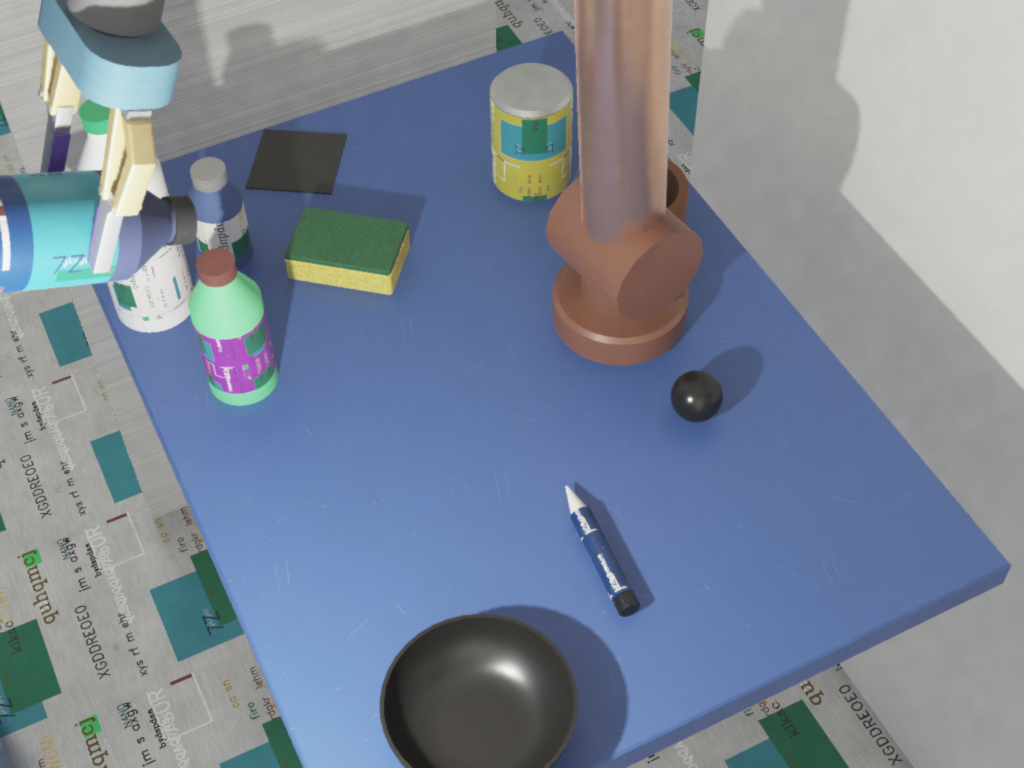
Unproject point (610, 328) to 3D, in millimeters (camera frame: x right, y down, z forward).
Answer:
(82, -46, 1233)

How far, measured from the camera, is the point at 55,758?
1.88 metres

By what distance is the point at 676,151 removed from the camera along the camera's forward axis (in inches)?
101.46

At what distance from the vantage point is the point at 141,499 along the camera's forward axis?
2.13 meters

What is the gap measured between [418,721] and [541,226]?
50.6 cm

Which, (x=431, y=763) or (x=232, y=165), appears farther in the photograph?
(x=232, y=165)

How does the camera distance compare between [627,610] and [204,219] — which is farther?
[204,219]

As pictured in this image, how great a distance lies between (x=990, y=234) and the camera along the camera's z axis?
1314 millimetres

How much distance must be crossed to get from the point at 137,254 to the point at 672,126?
6.138 ft

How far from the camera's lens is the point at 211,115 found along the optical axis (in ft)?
5.40

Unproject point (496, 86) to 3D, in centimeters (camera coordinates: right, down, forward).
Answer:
(-1.4, -26.5, 131.4)

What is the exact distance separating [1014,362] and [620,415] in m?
0.40

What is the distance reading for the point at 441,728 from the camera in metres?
1.04

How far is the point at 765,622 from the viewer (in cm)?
109.6

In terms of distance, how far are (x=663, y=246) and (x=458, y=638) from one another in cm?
34.7

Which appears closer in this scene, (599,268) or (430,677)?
(430,677)

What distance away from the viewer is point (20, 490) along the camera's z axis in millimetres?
2142
